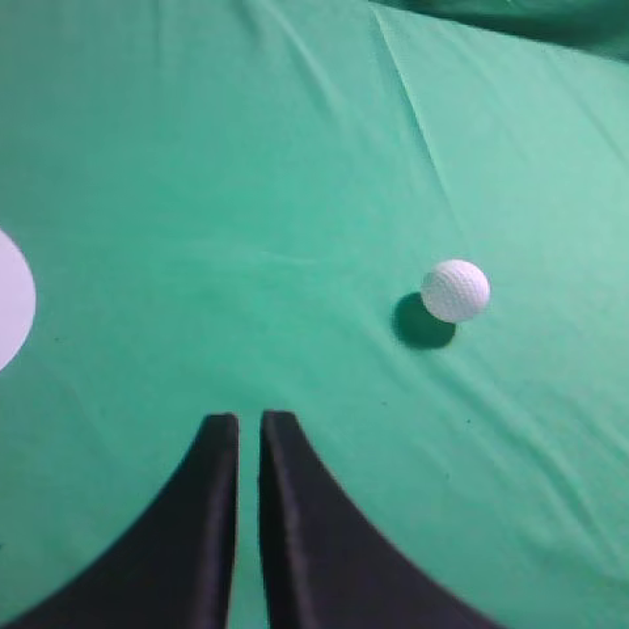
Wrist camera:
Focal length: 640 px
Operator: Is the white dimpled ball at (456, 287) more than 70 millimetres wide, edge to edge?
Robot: No.
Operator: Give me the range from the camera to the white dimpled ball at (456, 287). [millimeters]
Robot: About 390 millimetres.
